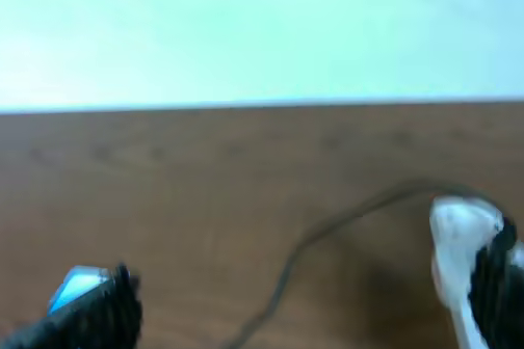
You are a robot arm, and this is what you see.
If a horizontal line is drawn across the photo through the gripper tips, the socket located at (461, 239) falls above it.
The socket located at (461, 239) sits 25.3 centimetres from the gripper's fingertips.
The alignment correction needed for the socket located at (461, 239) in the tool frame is 14.7 centimetres to the right and 10.8 centimetres down.
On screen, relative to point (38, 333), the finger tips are higher.
